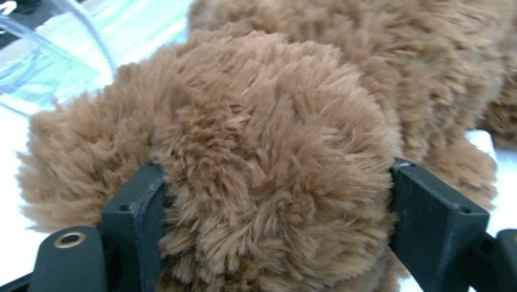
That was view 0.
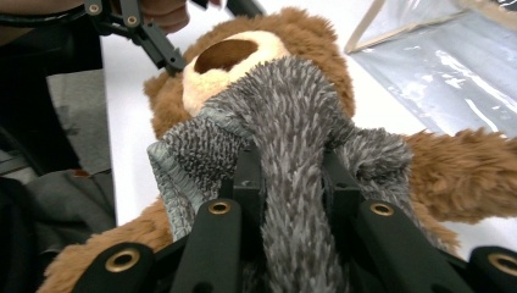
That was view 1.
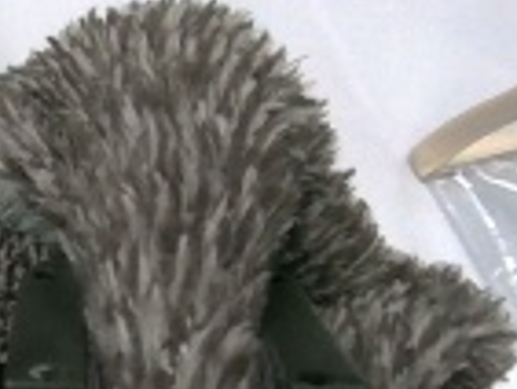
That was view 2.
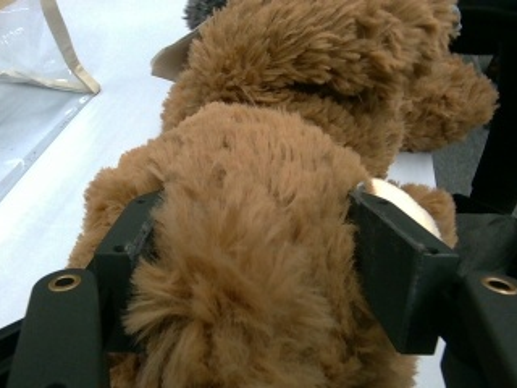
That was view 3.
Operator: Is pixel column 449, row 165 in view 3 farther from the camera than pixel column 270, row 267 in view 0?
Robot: yes
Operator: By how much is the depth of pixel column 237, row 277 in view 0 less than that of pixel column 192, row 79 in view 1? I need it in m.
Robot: 0.067 metres
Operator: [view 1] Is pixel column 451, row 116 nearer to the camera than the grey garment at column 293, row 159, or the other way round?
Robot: the grey garment at column 293, row 159
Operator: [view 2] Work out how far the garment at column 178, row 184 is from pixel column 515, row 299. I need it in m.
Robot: approximately 0.197 metres
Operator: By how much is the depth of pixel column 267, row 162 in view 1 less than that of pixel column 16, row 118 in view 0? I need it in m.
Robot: 0.177 metres
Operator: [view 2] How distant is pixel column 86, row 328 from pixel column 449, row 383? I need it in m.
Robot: approximately 0.045 metres
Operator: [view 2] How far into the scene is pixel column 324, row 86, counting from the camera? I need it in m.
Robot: approximately 0.303 metres
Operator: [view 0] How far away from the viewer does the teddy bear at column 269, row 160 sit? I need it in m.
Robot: approximately 0.085 metres
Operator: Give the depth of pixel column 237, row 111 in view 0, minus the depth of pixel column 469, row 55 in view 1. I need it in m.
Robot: -0.223 metres
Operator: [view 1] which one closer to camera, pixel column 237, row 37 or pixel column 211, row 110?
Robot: pixel column 211, row 110
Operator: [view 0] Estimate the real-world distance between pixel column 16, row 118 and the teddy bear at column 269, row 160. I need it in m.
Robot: approximately 0.277 metres
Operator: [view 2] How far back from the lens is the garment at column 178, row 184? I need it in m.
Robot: approximately 0.090 metres
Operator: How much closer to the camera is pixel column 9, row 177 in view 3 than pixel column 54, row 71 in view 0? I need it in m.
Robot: 0.058 metres
